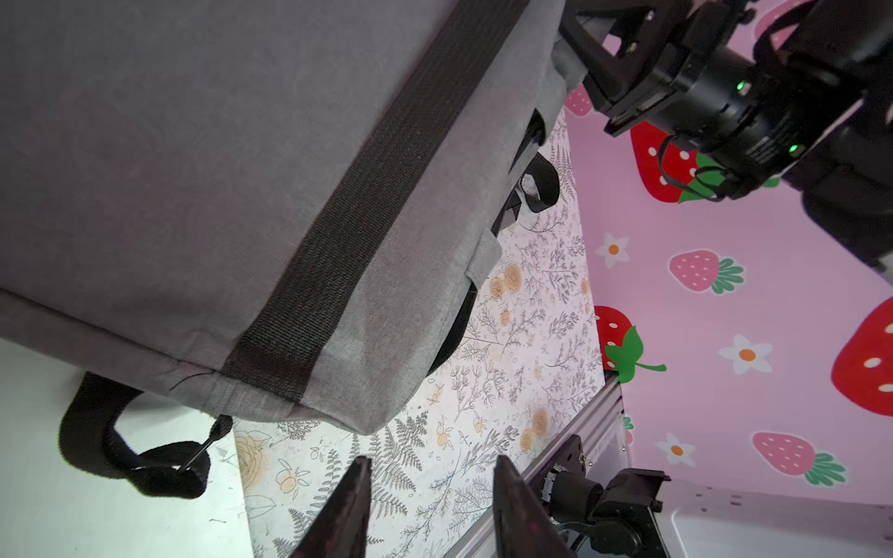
how far do I still have to push forward to be even with the grey laptop bag at (265, 165)
[A] 9 centimeters [B] 19 centimeters

[A]

how far do I still have to push forward to be even with the black webbing strap at (274, 355)
[A] 5 centimeters [B] 2 centimeters

[A]

in my own camera frame should I move up or down so I'm pointing straight at the grey laptop bag at (265, 165)
[A] up [B] down

[A]

Looking at the image, how far left or right of the fingertips is the black webbing strap at (274, 355)?
[A] 7 centimeters to the left [B] 7 centimeters to the right

[A]

Q: lateral offset of the grey laptop bag at (265, 165) from the end effector's fingertips.
[A] 8 centimeters to the right [B] 8 centimeters to the left

[B]

